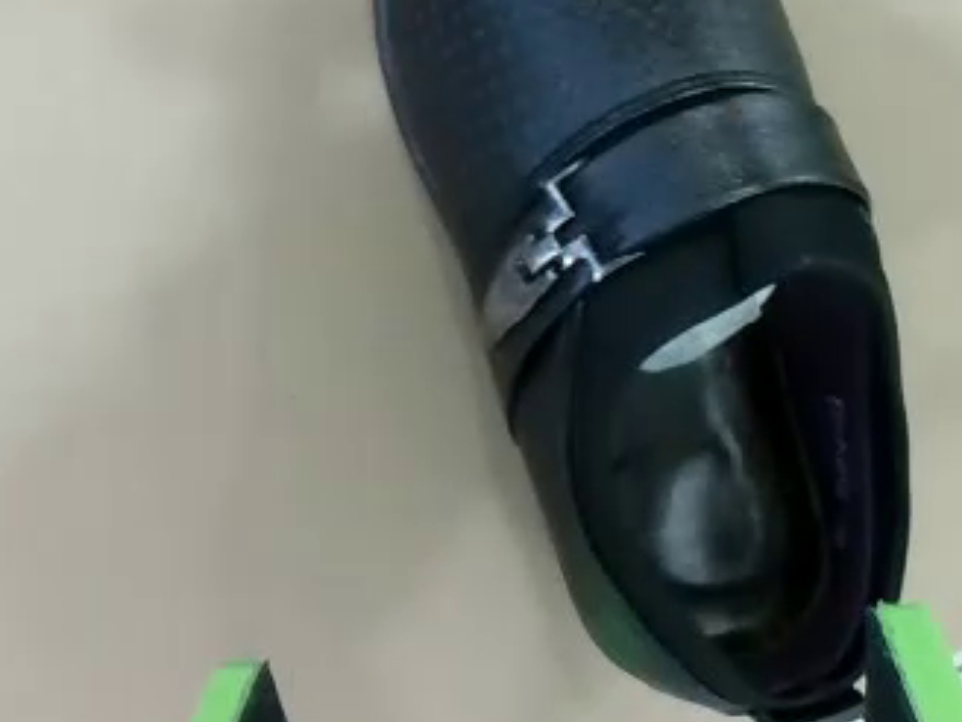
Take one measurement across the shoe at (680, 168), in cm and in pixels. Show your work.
Physical size ≈ 8.7 cm
Edge pixels: (455, 251), (826, 115)
Size in pixels = √((826 − 455)² + (251 − 115)²) = 395 px
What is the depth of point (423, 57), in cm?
23.3
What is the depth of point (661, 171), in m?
0.20
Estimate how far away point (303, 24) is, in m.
0.25
